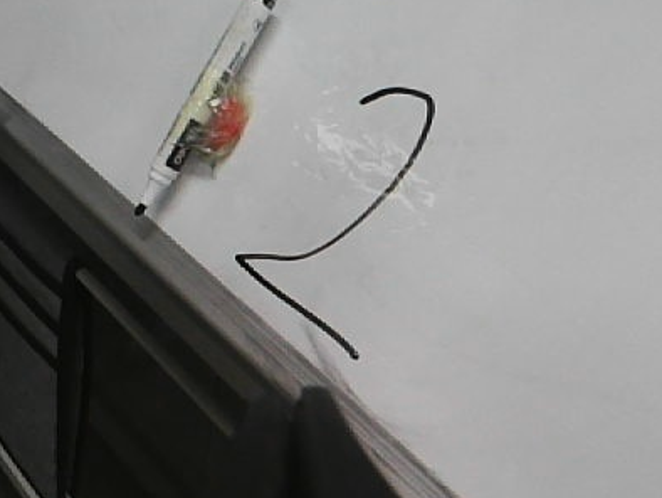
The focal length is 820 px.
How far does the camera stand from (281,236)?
1.326ft

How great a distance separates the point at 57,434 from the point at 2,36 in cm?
33.6

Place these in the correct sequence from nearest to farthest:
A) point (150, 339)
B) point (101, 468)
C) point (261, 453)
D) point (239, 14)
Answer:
1. point (261, 453)
2. point (239, 14)
3. point (150, 339)
4. point (101, 468)

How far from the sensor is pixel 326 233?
15.43 inches

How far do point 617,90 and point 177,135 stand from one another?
21.2cm

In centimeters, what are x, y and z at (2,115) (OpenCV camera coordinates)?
(-21.4, -8.7, 52.9)

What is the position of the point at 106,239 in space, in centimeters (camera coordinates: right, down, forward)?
(-13.0, -0.5, 47.1)

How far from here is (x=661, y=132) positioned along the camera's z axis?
12.82 inches

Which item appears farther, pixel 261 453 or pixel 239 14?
pixel 239 14

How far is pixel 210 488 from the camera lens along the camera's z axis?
0.086m

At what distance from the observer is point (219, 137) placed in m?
0.425

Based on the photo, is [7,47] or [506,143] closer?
[506,143]

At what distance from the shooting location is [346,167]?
1.295ft

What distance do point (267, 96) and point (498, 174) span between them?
0.136m

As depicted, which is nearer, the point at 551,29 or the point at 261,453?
the point at 261,453

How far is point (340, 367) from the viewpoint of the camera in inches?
14.66

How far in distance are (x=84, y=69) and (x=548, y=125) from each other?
295 millimetres

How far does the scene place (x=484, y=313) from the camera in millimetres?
345

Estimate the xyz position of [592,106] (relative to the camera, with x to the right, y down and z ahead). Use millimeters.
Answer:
(107, -58, 341)

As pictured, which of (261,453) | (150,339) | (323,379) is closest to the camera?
(261,453)

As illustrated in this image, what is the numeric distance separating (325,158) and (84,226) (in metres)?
0.174

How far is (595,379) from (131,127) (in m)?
0.290

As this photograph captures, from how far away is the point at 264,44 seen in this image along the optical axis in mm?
436
